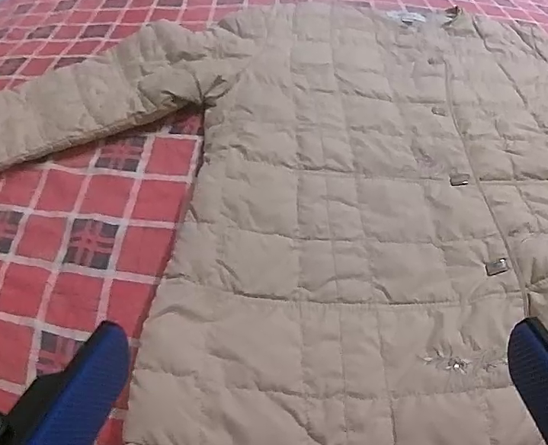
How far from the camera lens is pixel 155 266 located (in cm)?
32.8

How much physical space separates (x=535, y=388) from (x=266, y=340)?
0.194 meters

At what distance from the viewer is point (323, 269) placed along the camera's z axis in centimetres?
31.7

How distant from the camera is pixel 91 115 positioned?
0.422 m

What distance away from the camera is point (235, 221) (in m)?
0.333

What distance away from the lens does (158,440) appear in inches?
8.86

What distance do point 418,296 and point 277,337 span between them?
0.322 feet

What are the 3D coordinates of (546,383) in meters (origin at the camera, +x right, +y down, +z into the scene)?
(0.059, 0.037, 0.087)

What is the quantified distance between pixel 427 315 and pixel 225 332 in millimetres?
128

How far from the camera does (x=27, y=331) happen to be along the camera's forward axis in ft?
0.955

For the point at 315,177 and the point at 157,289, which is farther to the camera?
the point at 315,177

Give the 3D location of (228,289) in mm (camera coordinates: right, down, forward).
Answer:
(-29, 43, 296)

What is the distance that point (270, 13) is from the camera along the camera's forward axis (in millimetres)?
563

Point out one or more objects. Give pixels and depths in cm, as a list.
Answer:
- beige quilted cloth jacket [380, 195]: 36.0 cm

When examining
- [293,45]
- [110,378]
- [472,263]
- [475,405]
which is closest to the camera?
[110,378]

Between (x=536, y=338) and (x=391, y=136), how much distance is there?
330mm

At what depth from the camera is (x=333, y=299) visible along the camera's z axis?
11.84 inches

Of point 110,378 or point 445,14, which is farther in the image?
point 445,14
